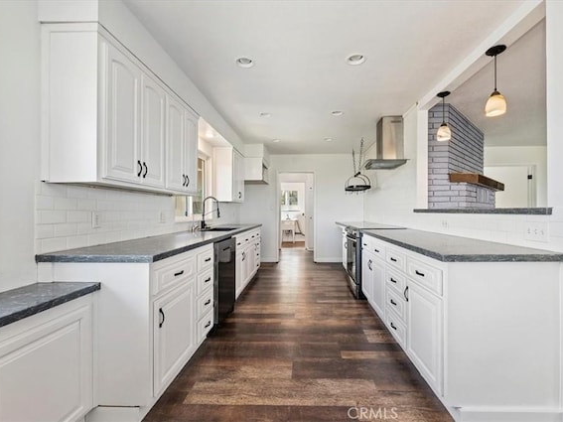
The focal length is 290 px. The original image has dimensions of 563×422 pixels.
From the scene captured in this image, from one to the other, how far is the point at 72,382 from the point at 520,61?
4.00 m

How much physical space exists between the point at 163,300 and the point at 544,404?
217cm

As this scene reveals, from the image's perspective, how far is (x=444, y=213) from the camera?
2868 mm

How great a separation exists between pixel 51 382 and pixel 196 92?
8.80 ft

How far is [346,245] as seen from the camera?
4607 mm

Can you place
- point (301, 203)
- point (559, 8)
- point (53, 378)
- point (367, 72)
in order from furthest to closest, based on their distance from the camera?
point (301, 203) → point (367, 72) → point (559, 8) → point (53, 378)

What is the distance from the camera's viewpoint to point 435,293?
1.69 metres

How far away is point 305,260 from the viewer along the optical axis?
6668 millimetres

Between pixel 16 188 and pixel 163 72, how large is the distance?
1.37 m

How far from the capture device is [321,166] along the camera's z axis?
21.5 feet

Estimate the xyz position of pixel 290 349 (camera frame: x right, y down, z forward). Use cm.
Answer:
(8, 113, 240)

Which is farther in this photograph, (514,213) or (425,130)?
(425,130)

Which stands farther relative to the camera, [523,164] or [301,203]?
[301,203]

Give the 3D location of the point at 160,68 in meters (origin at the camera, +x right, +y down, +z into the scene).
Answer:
(-0.94, -1.11, 2.32)

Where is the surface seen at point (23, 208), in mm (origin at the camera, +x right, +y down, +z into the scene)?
(-1311, -15, 1533)

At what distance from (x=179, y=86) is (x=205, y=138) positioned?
62.2 inches

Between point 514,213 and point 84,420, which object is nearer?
point 84,420

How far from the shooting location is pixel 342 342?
2.51 metres

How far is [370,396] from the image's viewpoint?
1794 millimetres

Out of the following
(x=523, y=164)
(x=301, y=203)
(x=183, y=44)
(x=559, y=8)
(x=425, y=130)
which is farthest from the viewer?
(x=301, y=203)

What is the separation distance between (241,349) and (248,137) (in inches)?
146

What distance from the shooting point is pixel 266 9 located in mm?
1890

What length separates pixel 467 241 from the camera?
2171 millimetres
